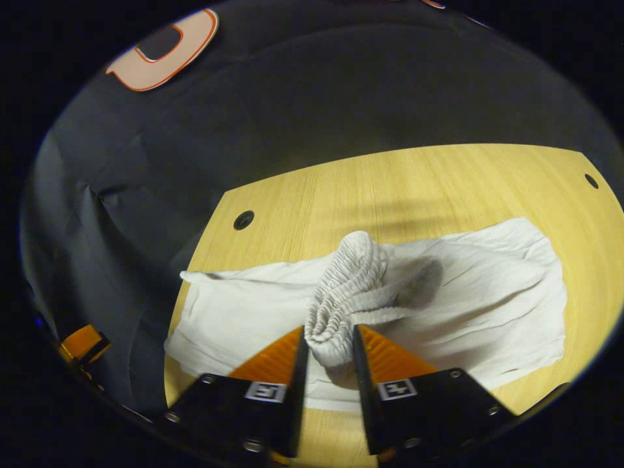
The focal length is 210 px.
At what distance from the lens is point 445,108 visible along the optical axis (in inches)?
10.57

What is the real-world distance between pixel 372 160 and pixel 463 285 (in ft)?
1.03

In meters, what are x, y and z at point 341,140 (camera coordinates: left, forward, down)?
(-0.057, 0.380, -0.216)

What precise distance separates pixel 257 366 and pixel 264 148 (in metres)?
0.44

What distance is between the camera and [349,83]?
0.26 m

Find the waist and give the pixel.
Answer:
(342,292)

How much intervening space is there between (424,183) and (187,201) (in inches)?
23.15

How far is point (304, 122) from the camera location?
0.35 meters

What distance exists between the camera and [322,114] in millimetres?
330

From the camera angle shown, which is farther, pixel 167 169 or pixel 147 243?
pixel 147 243

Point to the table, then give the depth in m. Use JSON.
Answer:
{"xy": [427, 182], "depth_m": 0.292}

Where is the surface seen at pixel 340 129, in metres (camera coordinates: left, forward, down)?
(-0.054, 0.359, -0.234)

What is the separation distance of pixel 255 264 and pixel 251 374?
0.28 meters

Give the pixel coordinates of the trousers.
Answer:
[492,292]

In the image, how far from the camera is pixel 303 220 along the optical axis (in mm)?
349

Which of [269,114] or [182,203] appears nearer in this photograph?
[269,114]

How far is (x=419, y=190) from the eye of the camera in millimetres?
289

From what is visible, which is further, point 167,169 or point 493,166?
point 167,169

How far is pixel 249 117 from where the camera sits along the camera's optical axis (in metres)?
0.33

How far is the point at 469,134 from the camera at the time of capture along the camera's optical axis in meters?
0.30
